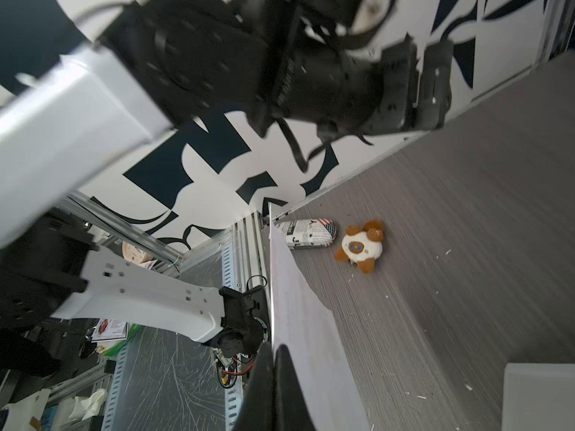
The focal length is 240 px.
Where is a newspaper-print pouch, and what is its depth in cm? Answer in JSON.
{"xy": [308, 233], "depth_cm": 51.9}
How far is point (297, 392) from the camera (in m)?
0.068
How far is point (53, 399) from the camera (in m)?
0.685
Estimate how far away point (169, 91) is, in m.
0.145
